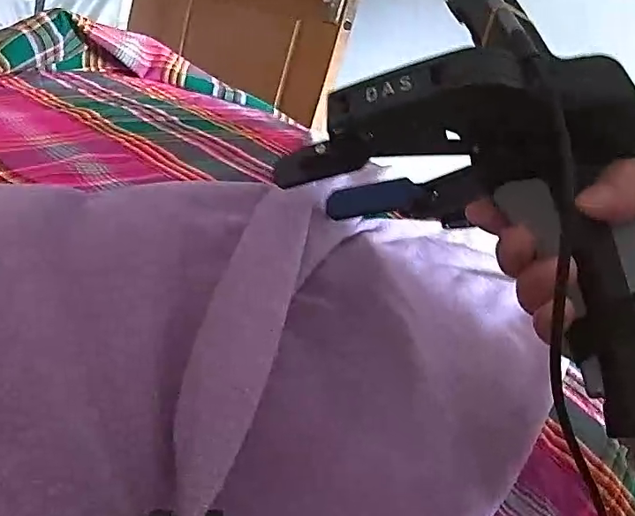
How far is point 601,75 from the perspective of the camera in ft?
0.544

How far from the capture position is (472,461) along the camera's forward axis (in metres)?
0.199

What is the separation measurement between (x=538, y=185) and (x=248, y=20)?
148.6cm

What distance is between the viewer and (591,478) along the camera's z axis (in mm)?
225

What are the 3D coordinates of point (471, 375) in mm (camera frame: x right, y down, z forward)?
(76, 53, 253)

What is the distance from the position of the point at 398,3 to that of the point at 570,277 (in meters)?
1.470

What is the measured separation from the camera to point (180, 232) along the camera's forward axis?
0.682 ft

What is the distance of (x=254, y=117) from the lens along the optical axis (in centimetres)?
59.7

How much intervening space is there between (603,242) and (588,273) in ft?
0.043

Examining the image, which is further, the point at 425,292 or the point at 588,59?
the point at 425,292

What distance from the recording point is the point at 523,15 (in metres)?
0.193

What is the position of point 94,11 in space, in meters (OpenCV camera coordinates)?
(-0.767, -0.984, 1.802)

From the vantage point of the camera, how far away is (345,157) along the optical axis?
0.802 feet

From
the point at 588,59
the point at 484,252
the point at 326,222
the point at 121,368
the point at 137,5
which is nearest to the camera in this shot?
the point at 121,368

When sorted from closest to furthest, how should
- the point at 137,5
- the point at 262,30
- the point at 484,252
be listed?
the point at 484,252 < the point at 262,30 < the point at 137,5

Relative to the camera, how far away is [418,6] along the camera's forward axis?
1417 mm

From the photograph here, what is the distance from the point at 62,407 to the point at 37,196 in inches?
3.93

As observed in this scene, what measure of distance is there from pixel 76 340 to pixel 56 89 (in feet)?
1.539

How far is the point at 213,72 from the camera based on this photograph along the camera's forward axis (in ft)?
5.402

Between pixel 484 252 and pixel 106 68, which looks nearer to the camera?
pixel 484 252

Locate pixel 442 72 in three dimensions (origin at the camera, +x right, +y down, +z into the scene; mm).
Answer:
(47, -68, 186)

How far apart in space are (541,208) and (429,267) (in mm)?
142

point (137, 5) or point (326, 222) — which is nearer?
point (326, 222)
